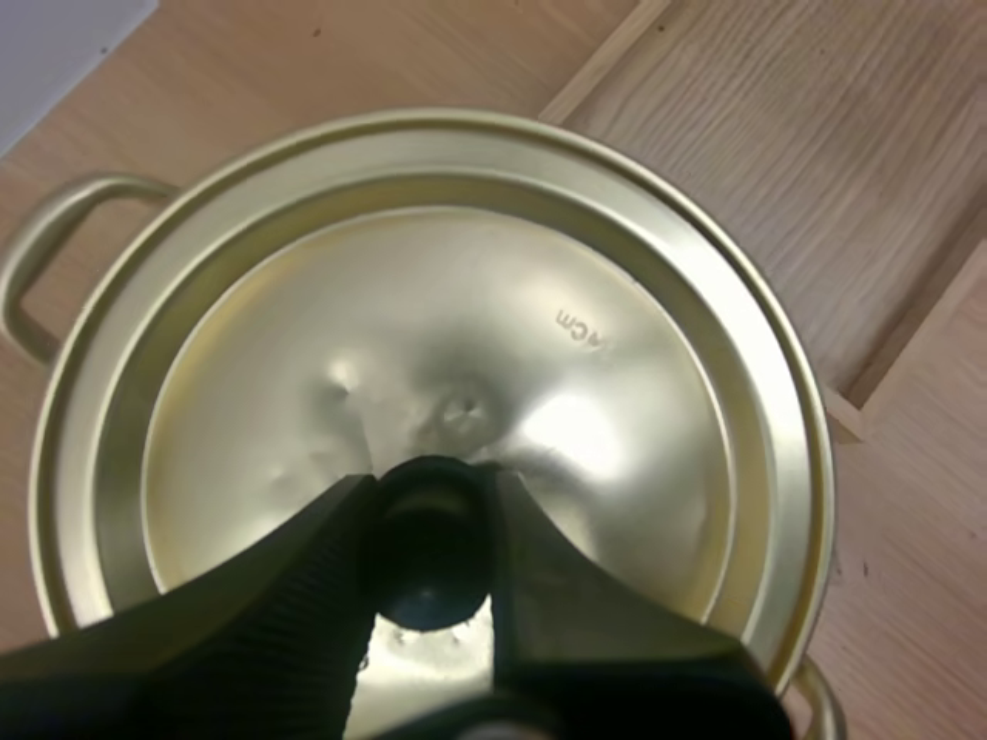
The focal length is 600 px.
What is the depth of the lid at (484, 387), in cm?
13.2
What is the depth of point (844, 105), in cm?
23.8
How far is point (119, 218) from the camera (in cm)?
21.9
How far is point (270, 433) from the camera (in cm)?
14.1
